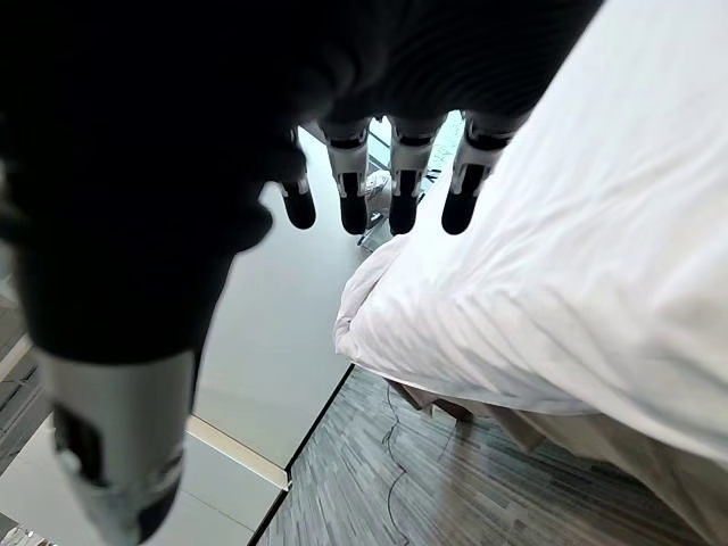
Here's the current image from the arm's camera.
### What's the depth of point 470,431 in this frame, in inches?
45 in

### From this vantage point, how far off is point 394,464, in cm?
143 cm

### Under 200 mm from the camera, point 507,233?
No

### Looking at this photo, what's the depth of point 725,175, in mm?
206 mm

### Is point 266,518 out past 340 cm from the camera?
No

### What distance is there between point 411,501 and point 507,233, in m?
1.09 m

